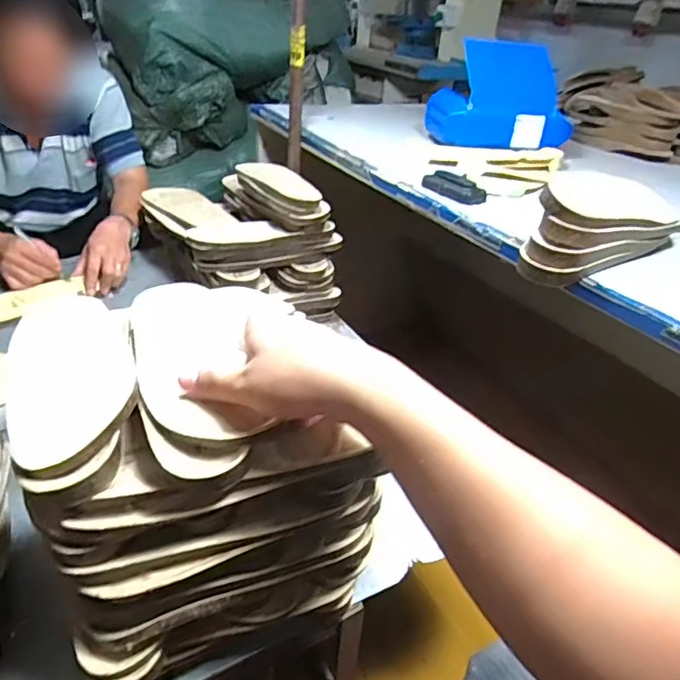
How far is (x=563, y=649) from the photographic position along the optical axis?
31.1 cm

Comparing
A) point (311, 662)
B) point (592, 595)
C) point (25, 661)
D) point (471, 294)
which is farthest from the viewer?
point (471, 294)

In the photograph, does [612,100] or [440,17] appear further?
[440,17]

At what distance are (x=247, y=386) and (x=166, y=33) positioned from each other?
1611 millimetres

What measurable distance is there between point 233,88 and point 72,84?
2.347ft

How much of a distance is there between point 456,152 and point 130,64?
1.25 m

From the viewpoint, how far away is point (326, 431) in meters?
0.44

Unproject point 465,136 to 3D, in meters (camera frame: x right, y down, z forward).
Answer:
(0.251, -0.407, 1.091)

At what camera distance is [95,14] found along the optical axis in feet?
5.74

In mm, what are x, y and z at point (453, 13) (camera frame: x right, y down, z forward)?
(484, -1397, 2338)

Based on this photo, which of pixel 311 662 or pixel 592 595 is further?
pixel 311 662

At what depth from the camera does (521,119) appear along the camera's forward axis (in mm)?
1074

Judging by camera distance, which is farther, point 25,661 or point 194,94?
point 194,94

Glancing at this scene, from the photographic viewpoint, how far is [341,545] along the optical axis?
0.49 meters

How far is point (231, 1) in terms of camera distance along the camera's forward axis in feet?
5.58

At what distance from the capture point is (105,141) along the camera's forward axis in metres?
1.36

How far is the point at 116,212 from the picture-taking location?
1.24 metres

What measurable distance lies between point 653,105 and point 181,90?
134.1 centimetres

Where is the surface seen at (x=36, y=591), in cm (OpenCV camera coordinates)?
(-29.3, 24.2, 52.8)

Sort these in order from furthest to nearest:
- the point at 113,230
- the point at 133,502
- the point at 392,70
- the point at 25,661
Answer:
the point at 392,70 > the point at 113,230 > the point at 25,661 > the point at 133,502

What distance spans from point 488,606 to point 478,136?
0.96 meters

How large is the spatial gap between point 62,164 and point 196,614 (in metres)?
1.26

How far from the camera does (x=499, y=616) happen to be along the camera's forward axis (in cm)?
33.5
